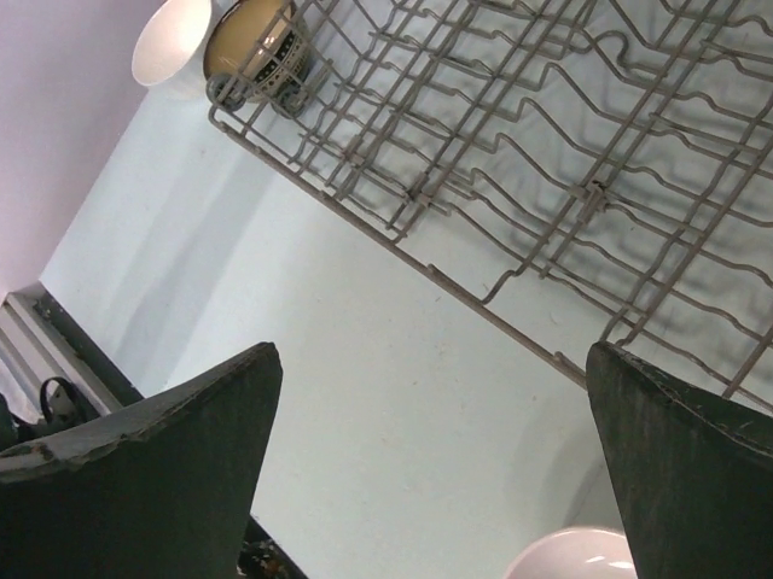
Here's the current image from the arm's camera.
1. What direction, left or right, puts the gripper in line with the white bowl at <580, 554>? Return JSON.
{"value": "right"}
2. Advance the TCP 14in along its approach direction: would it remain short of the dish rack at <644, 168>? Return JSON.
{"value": false}
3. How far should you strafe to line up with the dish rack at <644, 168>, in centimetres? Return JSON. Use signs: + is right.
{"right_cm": 13.4}
